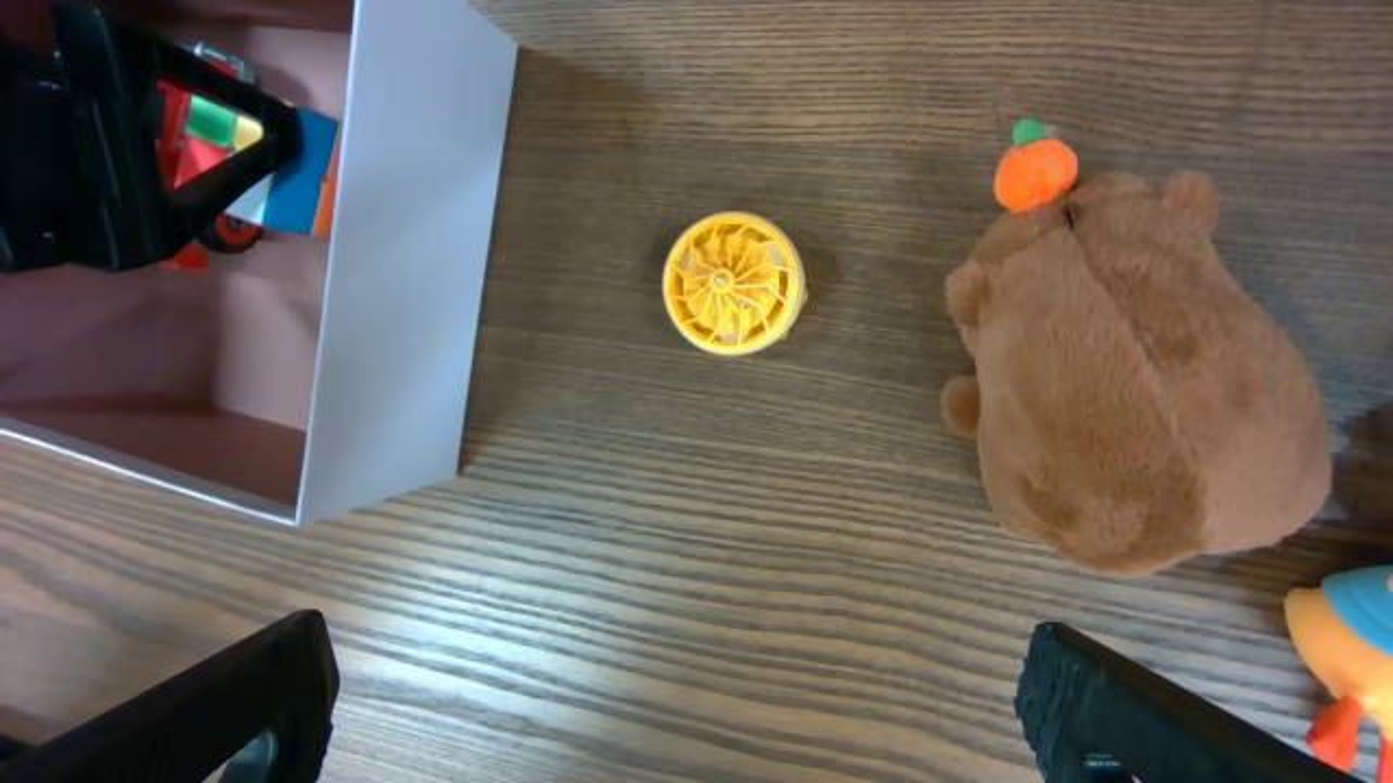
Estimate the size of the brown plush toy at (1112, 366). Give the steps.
Physical size ≈ 10.3 cm
Edges: (1029, 210), (1211, 552)
Size in the image = sqrt((1211 - 1029)^2 + (552 - 210)^2) = 387 px
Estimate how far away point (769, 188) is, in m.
0.272
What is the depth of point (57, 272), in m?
0.309
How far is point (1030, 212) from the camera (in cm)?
20.9
